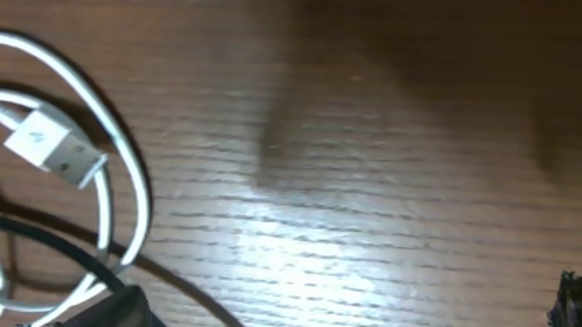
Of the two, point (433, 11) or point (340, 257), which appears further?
point (340, 257)

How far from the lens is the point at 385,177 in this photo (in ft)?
0.42

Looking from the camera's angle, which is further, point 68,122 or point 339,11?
point 68,122

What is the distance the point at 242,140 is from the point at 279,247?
0.04 m

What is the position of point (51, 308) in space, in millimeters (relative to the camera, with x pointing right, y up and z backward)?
(-82, -50, -163)

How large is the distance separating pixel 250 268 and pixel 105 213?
0.05 m

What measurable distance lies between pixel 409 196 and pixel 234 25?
0.07m

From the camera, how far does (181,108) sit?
0.444 ft

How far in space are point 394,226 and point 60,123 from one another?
4.09 inches

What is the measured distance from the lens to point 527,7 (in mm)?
109

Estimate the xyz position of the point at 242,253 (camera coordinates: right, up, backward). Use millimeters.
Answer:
(-15, -28, -143)

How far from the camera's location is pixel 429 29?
115 mm

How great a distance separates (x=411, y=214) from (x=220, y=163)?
5.9 centimetres

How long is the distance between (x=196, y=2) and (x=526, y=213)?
0.359ft

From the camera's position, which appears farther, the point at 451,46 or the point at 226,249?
the point at 226,249

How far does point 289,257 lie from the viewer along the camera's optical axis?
0.14 meters

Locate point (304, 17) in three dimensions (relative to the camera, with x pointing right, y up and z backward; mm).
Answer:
(4, 39, -121)

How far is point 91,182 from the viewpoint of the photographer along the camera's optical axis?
147mm

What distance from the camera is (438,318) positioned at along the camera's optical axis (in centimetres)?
13.5

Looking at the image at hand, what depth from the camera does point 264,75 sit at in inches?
5.03

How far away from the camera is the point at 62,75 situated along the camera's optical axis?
5.47 inches
